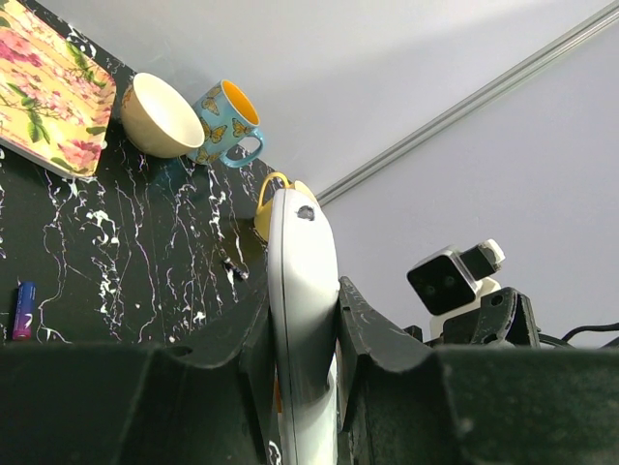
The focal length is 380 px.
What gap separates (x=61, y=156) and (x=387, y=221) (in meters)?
0.701

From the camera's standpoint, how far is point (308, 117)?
795 mm

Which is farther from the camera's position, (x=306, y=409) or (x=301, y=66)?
(x=301, y=66)

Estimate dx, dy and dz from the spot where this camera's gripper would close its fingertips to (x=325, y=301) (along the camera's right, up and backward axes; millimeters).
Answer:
(6, 1, 45)

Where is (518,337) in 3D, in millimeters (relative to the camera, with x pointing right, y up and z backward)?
(116, -56, -208)

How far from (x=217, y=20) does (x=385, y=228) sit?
22.41 inches

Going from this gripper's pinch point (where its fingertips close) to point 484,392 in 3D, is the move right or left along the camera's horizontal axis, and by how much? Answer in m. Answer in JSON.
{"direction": "right", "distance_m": 0.017}

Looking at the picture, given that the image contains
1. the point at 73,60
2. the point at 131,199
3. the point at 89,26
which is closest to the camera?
the point at 131,199

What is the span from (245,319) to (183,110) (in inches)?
20.21

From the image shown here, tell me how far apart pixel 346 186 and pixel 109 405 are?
98.8cm

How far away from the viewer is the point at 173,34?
1.867 ft

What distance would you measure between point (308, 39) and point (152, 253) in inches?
17.83

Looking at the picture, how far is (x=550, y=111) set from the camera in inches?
31.24

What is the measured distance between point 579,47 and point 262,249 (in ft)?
2.622

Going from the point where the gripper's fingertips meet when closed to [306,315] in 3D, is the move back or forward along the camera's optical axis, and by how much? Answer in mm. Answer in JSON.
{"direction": "back", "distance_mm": 47}

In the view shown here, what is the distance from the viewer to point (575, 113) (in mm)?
766

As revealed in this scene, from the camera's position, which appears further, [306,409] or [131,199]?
[131,199]

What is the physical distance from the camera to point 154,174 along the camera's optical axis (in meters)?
0.500

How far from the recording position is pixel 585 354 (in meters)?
0.034

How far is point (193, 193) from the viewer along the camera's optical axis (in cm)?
55.9

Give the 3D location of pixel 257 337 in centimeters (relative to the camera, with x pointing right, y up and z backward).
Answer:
(-1.2, -2.3, -8.5)

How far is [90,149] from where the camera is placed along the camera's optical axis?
41.3 centimetres

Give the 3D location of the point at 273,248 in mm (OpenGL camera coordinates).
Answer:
(-10, -3, -103)

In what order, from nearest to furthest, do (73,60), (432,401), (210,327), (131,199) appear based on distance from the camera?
1. (432,401)
2. (210,327)
3. (131,199)
4. (73,60)

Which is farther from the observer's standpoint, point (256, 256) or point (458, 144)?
point (458, 144)

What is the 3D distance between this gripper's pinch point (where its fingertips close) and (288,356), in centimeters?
4.6

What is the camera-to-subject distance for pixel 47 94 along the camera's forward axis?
0.407 metres
